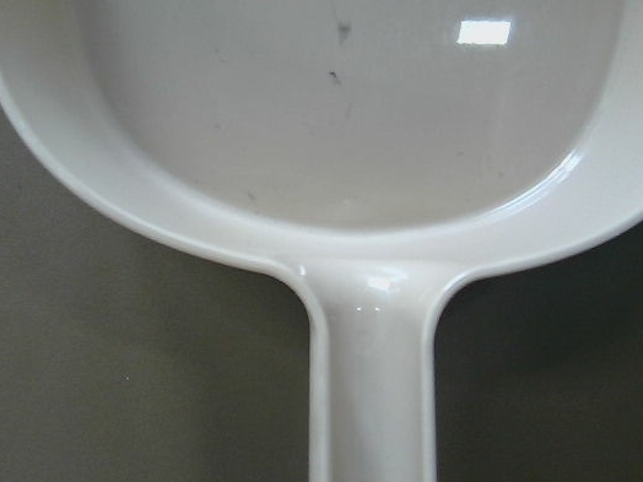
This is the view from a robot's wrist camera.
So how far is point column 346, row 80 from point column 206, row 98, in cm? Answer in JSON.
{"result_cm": 5}
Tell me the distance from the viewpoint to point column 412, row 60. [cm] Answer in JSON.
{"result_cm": 20}
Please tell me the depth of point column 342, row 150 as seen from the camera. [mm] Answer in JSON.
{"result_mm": 197}
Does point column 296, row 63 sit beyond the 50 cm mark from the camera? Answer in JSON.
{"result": false}
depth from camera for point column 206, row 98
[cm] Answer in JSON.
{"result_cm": 20}
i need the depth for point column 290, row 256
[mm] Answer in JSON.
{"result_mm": 147}
